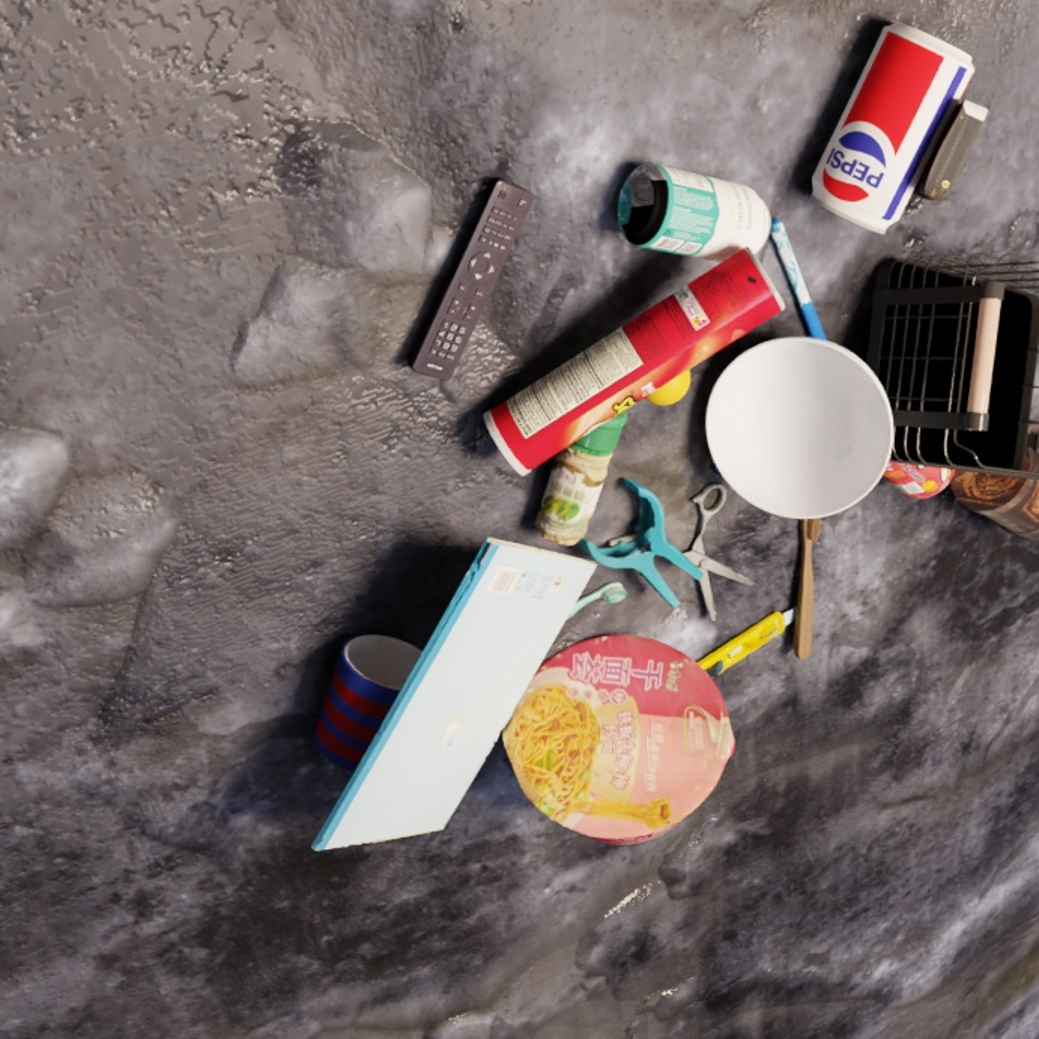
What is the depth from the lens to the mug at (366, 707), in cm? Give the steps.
Edges: (395, 638), (326, 759)
True size across the line of sight: about 10.4 cm
Apparent size = sqrt((395 - 326)^2 + (759 - 638)^2) = 139 px
Focal length: about 1380 px
Distance from the camera = focal length * true size / apparent size = 1380 * 10.4 / 139 = 103.3 cm
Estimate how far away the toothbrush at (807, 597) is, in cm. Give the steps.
Edges: (810, 518), (801, 660)
True size across the line of sight: about 12.9 cm
Apparent size = sqrt((810 - 801)^2 + (660 - 518)^2) = 142 px
Distance from the camera = focal length * true size / apparent size = 1380 * 12.9 / 142 = 125.4 cm
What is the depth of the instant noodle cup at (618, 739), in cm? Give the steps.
Edges: (501, 739), (734, 739)
True size across the line of sight: about 19.2 cm
Apparent size = 734 - 501 = 233 px
Distance from the camera = focal length * true size / apparent size = 1380 * 19.2 / 233 = 113.7 cm
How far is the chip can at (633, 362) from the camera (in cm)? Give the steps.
Edges: (497, 449), (767, 277)
True size across the line of sight: about 22.1 cm
Apparent size = sqrt((767 - 497)^2 + (449 - 277)^2) = 320 px
Distance from the camera = focal length * true size / apparent size = 1380 * 22.1 / 320 = 95.3 cm
